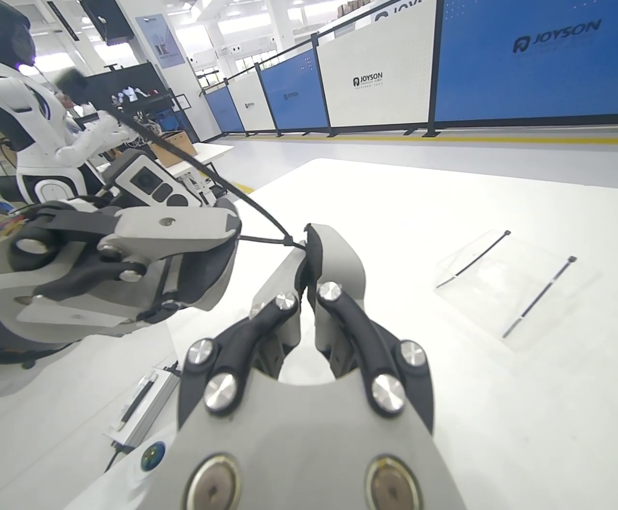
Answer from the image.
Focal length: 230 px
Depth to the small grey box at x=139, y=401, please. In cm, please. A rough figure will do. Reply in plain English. The small grey box at x=139, y=401 sits 88 cm from the camera.
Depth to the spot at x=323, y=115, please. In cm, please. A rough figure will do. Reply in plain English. The spot at x=323, y=115 sits 303 cm from the camera.
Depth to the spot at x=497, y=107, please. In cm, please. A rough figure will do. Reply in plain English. The spot at x=497, y=107 sits 176 cm from the camera.
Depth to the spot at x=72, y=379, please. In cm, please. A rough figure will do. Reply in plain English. The spot at x=72, y=379 sits 115 cm from the camera.
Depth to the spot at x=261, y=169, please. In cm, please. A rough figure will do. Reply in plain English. The spot at x=261, y=169 sits 281 cm from the camera.
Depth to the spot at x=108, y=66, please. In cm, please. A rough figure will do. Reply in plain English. The spot at x=108, y=66 sits 367 cm from the camera.
